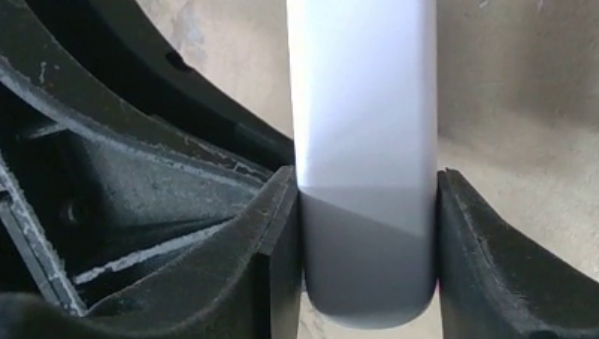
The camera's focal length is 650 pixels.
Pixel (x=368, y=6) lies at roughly 11cm from the camera.
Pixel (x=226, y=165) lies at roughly 17cm from the camera.
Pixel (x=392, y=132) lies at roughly 12cm from the camera.
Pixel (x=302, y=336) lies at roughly 35cm from the camera.
